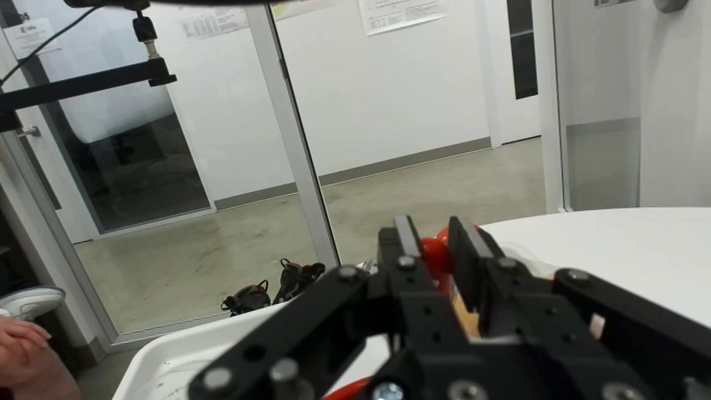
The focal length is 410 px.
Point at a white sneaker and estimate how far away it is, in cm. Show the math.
Pixel: (30, 301)
Endpoints: (29, 288), (35, 317)
Apparent span = √((35 − 29)² + (317 − 288)²) = 30 px
True span ≈ 7.7 cm
Distance = focal length × true span ÷ apparent span = 410 × 7.7 ÷ 30 = 105.2 cm
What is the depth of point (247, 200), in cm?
268.0
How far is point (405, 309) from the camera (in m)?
0.10
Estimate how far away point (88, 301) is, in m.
1.65
